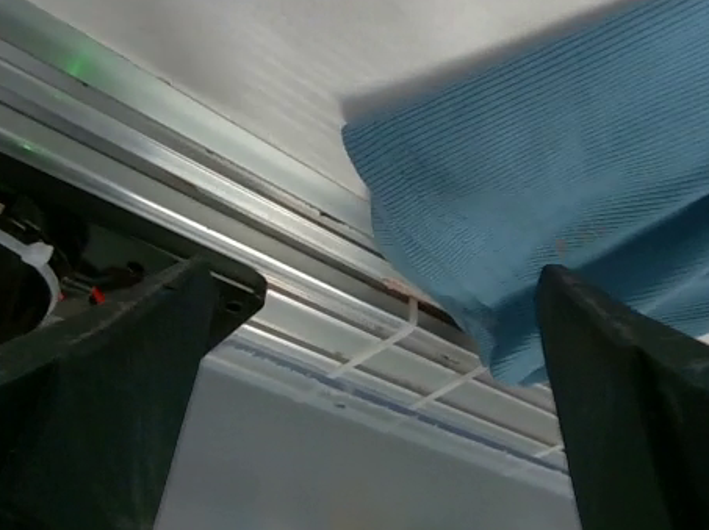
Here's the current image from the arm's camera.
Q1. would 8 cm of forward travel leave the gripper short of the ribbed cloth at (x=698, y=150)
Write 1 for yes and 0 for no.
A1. 0

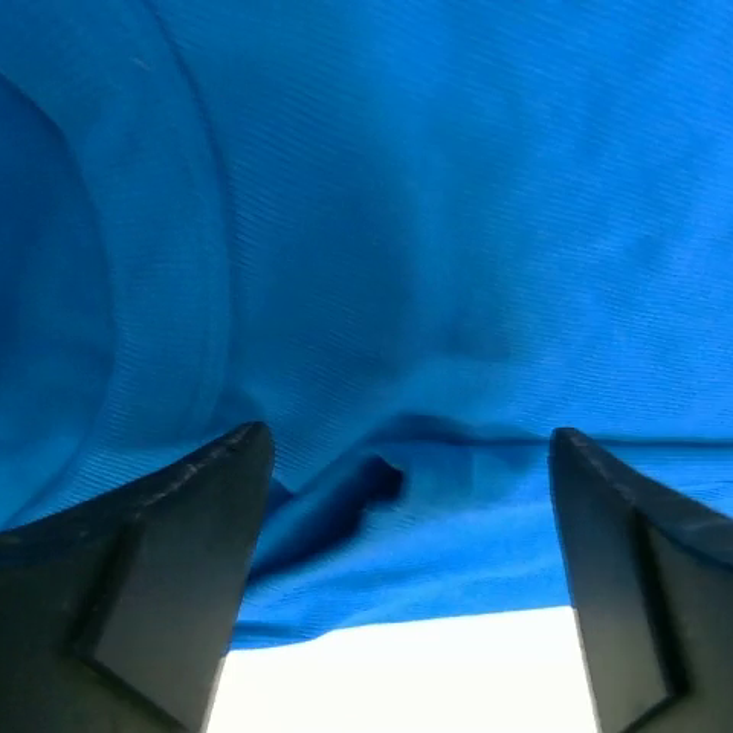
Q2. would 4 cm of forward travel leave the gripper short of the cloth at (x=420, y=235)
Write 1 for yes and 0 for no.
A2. 0

